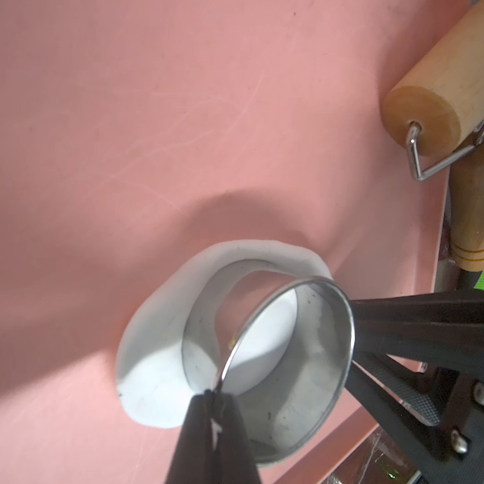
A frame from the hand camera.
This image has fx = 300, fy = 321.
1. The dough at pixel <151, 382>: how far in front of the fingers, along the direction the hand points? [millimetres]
18 millimetres
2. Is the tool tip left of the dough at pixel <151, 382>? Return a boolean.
False
